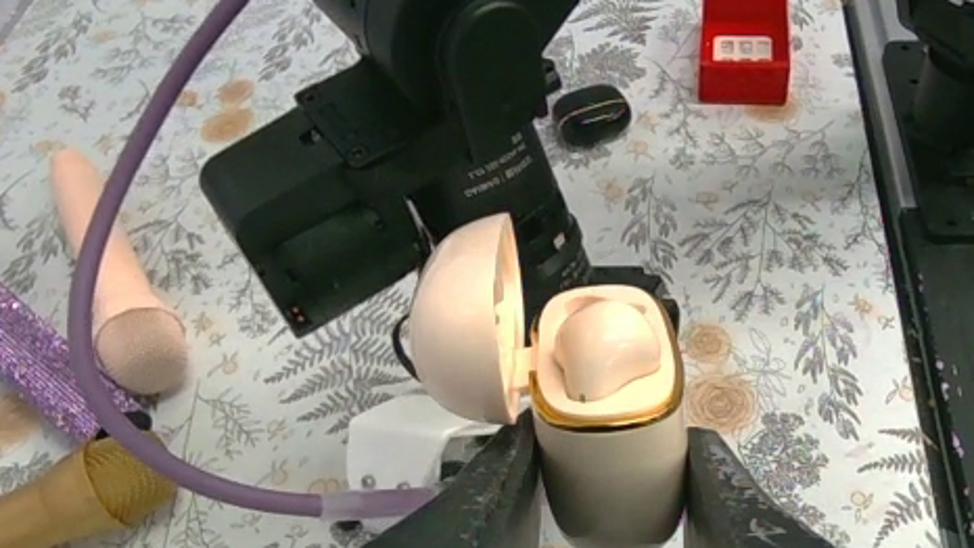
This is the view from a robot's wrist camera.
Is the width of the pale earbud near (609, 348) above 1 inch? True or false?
False.
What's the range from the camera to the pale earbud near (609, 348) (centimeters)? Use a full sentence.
The pale earbud near (609, 348) has a depth from the camera of 12.5 centimeters.
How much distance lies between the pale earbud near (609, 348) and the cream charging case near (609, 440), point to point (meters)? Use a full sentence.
Between the pale earbud near (609, 348) and the cream charging case near (609, 440), the distance is 0.013 meters.
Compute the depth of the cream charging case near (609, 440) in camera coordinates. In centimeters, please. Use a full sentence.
From where the picture was taken, the cream charging case near (609, 440) is about 12.1 centimeters away.
